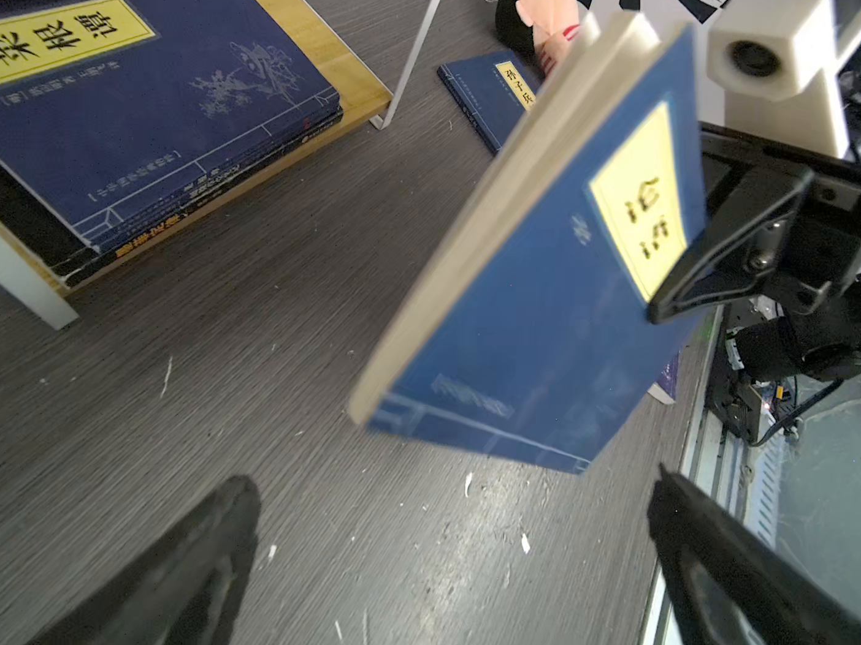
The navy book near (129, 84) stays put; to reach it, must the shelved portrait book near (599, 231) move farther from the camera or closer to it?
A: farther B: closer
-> A
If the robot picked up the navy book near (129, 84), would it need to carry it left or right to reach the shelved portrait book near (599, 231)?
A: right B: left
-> A
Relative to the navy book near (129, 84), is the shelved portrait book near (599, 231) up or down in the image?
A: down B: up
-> A
